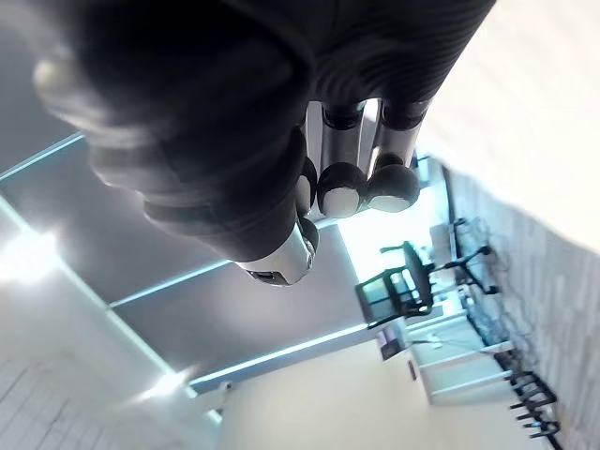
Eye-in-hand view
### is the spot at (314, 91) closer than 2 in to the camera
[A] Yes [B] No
B

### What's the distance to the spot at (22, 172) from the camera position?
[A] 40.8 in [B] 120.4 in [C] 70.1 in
C

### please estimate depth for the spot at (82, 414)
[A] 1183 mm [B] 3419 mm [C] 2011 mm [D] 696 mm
C

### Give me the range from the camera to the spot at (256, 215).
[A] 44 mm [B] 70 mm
B

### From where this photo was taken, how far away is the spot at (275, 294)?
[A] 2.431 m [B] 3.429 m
A

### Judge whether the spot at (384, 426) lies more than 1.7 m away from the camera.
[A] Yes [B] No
A

